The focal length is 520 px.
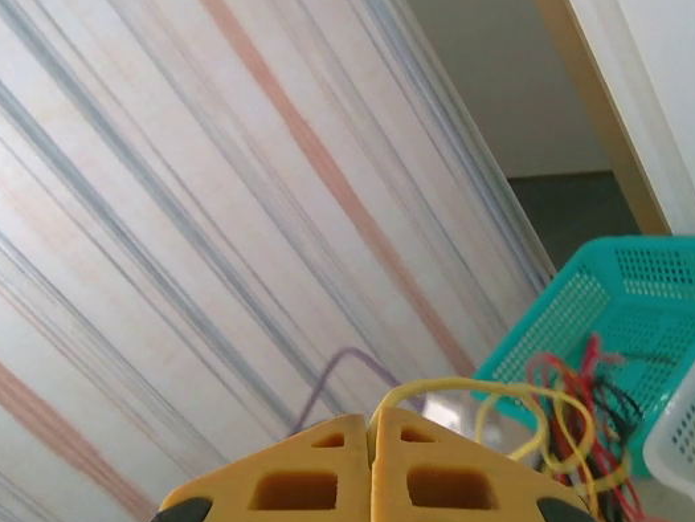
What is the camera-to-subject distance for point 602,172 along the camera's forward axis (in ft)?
9.271

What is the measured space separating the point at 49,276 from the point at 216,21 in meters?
0.414

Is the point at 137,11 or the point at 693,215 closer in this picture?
the point at 137,11

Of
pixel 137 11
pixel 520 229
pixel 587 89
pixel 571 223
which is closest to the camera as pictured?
pixel 137 11

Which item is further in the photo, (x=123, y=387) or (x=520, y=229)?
(x=520, y=229)

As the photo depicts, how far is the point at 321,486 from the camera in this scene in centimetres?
7.3

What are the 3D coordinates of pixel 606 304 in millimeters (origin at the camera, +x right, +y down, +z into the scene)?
(425, 71, 833)

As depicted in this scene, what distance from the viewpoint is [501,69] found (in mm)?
2803

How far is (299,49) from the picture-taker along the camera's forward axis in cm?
79.8

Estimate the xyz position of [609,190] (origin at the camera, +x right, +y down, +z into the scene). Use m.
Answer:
(1.391, -0.375, 2.685)

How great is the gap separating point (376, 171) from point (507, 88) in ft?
7.636

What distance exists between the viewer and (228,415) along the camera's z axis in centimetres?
79.9

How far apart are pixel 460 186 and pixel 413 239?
0.443 ft

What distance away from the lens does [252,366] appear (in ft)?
2.655

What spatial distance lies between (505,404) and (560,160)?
2645mm

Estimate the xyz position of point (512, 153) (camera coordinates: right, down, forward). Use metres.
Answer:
(1.048, -0.682, 3.234)

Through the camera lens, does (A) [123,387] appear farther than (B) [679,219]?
No

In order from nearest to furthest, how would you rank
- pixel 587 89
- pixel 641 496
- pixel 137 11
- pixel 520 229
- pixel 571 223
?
pixel 641 496 < pixel 137 11 < pixel 587 89 < pixel 520 229 < pixel 571 223

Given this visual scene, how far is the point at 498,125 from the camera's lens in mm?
3152

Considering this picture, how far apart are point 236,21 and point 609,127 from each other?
581mm

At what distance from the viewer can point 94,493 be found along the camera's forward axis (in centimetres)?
73.1

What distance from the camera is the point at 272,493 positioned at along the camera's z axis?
0.073 m

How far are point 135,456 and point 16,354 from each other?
21.0cm
